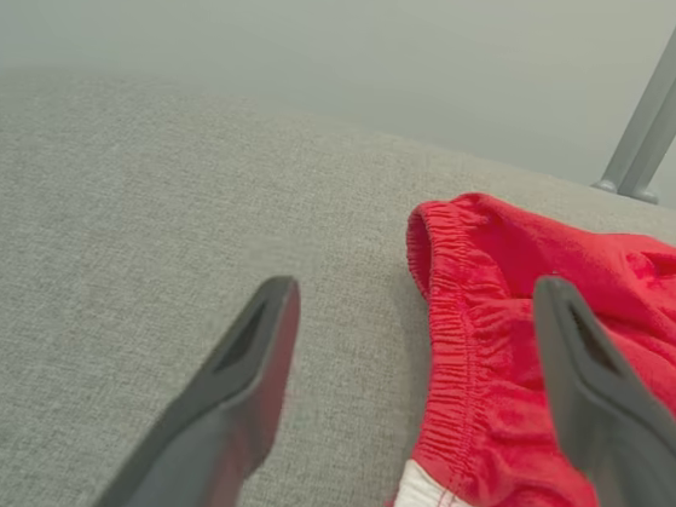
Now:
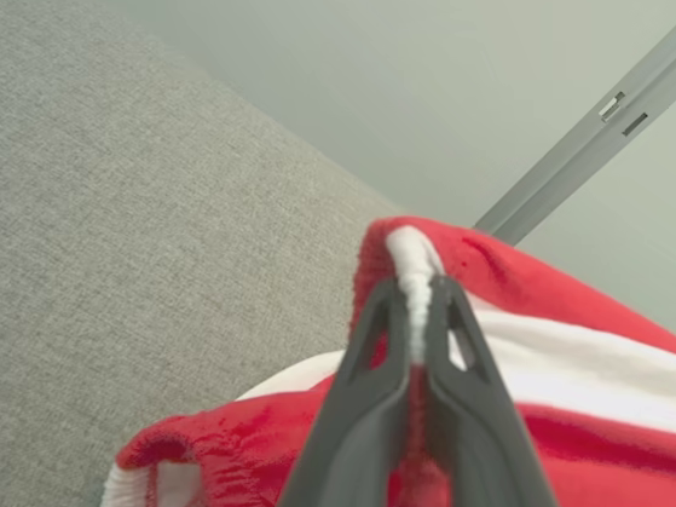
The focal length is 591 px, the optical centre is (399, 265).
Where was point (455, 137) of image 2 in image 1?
[558, 96]
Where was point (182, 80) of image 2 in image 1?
[320, 128]
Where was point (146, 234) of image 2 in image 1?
[341, 236]
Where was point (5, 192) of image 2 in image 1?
[244, 235]
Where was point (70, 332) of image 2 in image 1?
[319, 307]
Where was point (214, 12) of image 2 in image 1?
[317, 75]
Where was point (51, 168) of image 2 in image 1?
[264, 212]
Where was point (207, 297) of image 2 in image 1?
[398, 266]
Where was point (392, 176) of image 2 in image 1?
[512, 153]
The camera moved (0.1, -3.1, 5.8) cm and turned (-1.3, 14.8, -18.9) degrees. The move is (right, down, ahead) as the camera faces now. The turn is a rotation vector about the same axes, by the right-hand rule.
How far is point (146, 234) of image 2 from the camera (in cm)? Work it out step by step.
Match in image 1: (341, 236)
Lens distortion: small
With the camera's turn undone = (341, 236) rotated by (1.3, -14.8, 18.9) degrees = (198, 176)
Disparity in y = 176 - 234 = -58 px
Pixels from centre = 176 - 265 = -89 px
Depth = (focal length * move down - pixels from centre * move ahead) / disparity = (591 * (-3.1) - (-89) * 5.8) / (-58) = (-1832.1 - (-516.2)) / (-58) = -1315.9 / (-58) = 22.7 cm
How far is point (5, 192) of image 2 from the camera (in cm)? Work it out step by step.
Match in image 1: (244, 235)
Lens distortion: too large to triangulate
Estimated depth ≈ 19.8 cm
